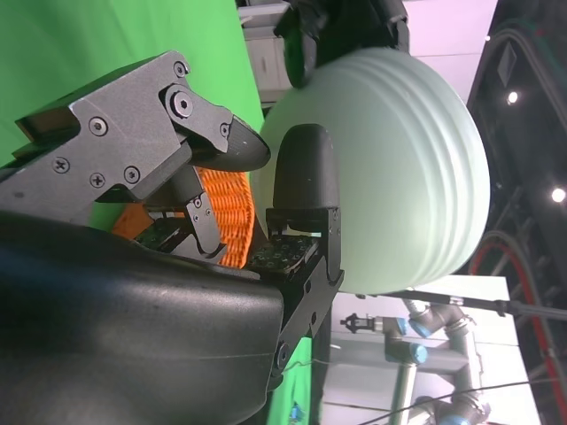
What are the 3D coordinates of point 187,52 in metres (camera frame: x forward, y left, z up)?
(0.477, 0.140, 0.222)

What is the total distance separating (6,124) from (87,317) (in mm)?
240

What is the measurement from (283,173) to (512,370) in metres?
1.82

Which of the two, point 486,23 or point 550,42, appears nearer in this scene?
point 486,23

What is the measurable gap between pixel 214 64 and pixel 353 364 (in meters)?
1.38

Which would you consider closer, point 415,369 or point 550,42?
point 415,369

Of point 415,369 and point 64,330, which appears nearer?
point 64,330

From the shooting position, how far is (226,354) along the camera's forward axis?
3.39 inches

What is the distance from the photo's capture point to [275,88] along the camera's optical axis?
2194 millimetres

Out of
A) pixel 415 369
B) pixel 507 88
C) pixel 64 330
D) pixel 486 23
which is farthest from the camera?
pixel 507 88

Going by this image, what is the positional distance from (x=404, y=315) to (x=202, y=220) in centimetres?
153.2

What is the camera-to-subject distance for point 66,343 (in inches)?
2.39

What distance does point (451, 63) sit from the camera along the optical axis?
7.184ft

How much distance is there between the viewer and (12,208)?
0.237 ft

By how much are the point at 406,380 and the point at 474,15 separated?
1.99 m

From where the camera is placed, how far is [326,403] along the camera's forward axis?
1.60 meters

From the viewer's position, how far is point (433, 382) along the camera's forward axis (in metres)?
1.45

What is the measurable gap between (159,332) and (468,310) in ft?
6.04

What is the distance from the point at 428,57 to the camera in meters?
2.19

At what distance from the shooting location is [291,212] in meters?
0.15

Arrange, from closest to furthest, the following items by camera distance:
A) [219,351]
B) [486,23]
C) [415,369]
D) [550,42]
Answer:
[219,351], [415,369], [486,23], [550,42]

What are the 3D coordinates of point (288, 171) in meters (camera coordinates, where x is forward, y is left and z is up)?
(0.153, 0.000, 0.018)

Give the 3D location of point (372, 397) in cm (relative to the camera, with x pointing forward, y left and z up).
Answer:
(157.1, -38.9, -85.4)
